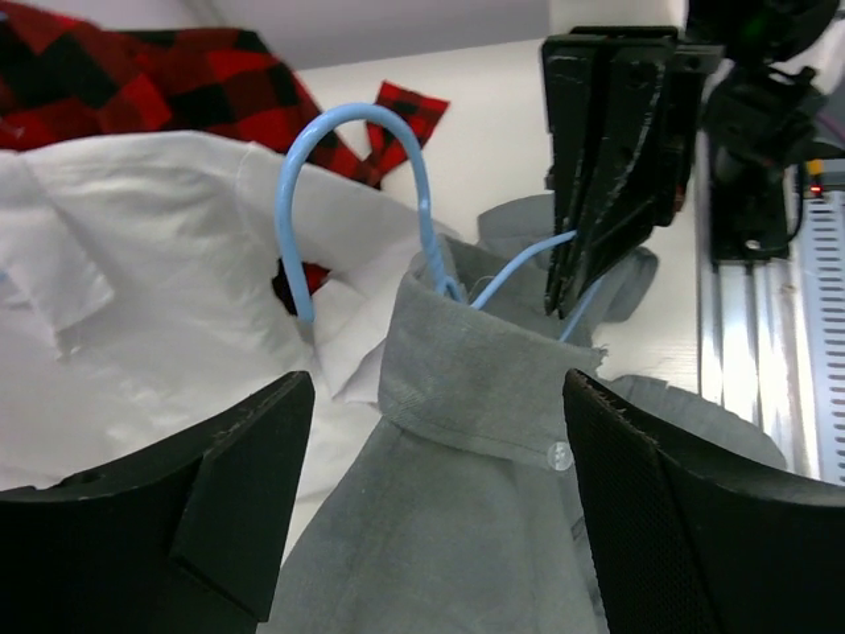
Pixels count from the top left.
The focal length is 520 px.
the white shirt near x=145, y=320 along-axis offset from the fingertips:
18.4 cm
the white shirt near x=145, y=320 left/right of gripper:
left
